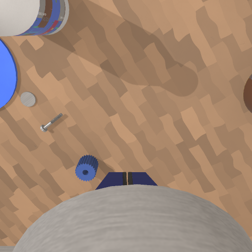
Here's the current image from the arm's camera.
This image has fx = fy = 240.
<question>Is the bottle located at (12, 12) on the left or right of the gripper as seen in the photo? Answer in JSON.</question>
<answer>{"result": "left"}</answer>
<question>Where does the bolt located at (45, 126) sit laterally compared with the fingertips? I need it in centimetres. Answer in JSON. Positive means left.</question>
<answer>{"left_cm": 9.5}</answer>
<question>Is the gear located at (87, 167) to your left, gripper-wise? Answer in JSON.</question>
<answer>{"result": true}</answer>
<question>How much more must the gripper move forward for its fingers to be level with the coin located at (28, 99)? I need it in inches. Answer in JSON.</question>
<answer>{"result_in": 7.3}</answer>
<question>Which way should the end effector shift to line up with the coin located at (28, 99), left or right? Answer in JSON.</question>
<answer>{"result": "left"}</answer>
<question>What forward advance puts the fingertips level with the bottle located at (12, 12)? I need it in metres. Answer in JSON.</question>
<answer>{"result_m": 0.072}</answer>
